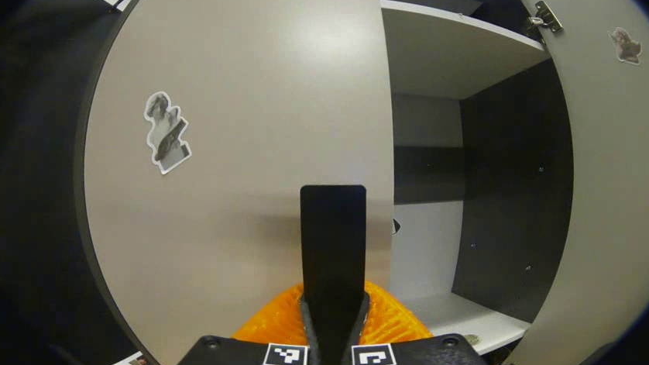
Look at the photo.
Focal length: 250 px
the point at (250,224) distance to camera (millimetres): 140
cabinet pixel: (441,146)
3D dist the pale shelf near (449,53) to the point at (506,103) (millimetres): 148
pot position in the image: No pot in this image
